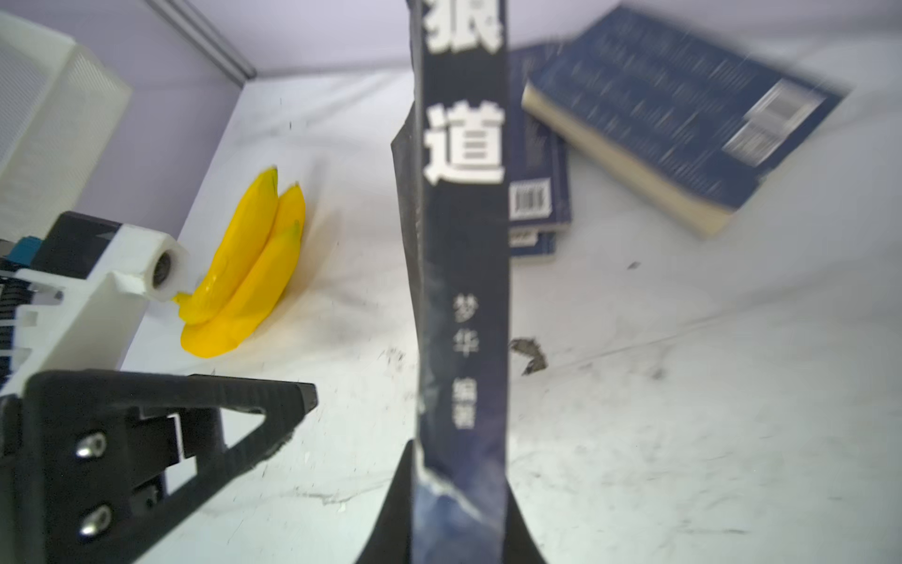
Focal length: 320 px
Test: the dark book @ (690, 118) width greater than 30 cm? no
